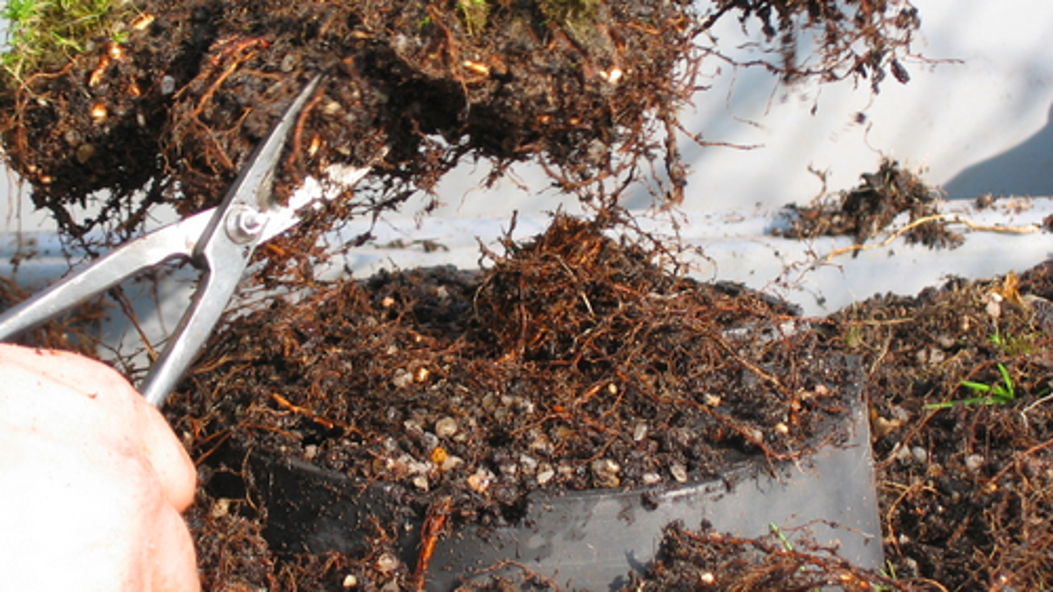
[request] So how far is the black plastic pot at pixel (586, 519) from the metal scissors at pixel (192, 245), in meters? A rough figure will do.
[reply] Approximately 0.11 meters
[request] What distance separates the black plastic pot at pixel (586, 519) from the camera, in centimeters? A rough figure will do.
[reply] Approximately 32 centimeters
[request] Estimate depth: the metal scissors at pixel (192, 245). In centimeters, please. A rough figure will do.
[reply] Approximately 31 centimeters
